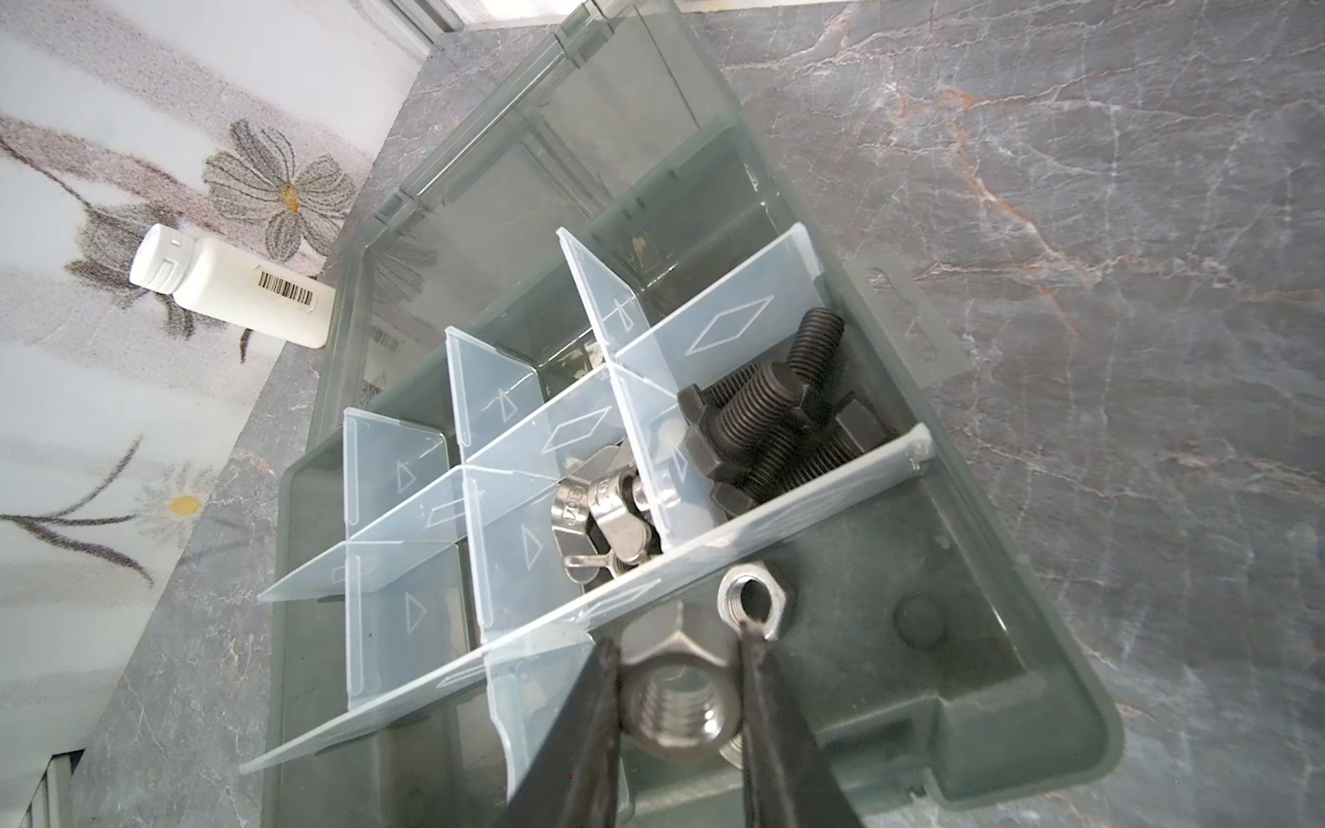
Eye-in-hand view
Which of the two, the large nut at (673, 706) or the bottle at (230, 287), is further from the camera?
The bottle

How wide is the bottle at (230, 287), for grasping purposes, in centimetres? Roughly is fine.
Roughly 5 cm

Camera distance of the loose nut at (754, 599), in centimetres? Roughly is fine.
Roughly 17 cm

